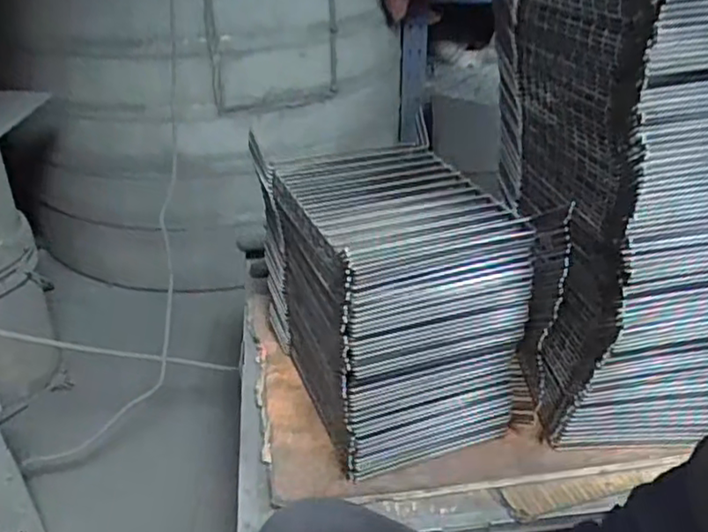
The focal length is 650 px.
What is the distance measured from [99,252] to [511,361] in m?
1.353

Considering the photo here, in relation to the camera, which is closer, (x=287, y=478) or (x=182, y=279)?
(x=287, y=478)

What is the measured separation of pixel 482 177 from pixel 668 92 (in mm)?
1425

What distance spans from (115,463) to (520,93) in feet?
3.024

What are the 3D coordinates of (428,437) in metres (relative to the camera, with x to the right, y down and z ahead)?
(0.079, 0.181, 0.688)

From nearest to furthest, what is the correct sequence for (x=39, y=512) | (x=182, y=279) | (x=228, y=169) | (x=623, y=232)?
1. (x=623, y=232)
2. (x=39, y=512)
3. (x=228, y=169)
4. (x=182, y=279)

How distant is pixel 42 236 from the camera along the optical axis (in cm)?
184.0

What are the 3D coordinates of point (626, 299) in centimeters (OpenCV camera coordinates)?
(25.9, 3.2, 61.9)

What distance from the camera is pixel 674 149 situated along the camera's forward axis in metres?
0.595

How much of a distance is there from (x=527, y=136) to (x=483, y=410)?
33.2 cm

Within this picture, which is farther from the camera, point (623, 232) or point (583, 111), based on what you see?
point (583, 111)

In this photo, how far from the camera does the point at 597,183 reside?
0.646m

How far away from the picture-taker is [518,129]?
818 millimetres

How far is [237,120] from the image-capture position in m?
1.511

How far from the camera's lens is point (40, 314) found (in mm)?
1396

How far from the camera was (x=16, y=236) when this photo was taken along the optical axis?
4.341 ft

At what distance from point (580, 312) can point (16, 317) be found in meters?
1.152

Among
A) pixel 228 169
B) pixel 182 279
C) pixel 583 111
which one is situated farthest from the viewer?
pixel 182 279

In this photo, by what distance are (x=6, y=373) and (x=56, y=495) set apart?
33.9 centimetres

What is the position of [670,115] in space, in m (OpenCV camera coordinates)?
(0.279, -0.133, 0.576)

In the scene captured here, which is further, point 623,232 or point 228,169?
point 228,169

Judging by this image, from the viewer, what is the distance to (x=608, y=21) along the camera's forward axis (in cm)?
61.5

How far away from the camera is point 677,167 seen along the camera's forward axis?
23.57 inches
